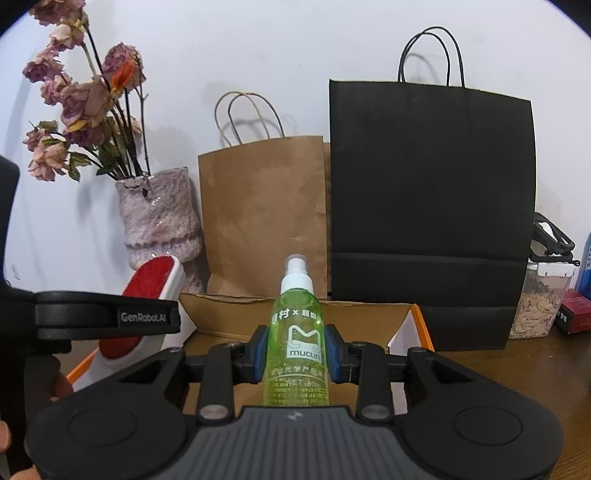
quick q: pixel column 287, row 283 under 3 inches from the cam?
Options: Yes | No
Answer:
No
What distance separates pixel column 480, row 136 from the camera?
Options: 30.8 inches | 8.8 inches | 16.5 inches | 4.7 inches
Answer:
8.8 inches
Along the viewing direction, how far away is pixel column 496, row 92?
Options: 7.2 inches | 10.5 inches | 15.4 inches
Answer:
10.5 inches
How far away from the viewer does pixel column 368, row 207 sit?
Options: 6.6 inches | 19.2 inches | 11.2 inches | 3.9 inches
Answer:
11.2 inches
